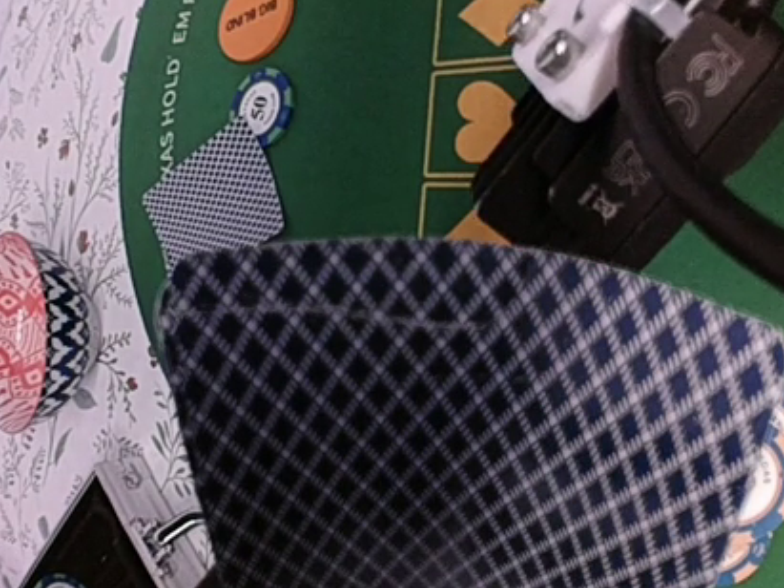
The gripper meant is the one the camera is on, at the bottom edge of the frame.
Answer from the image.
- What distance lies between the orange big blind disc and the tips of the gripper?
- about 27.7 centimeters
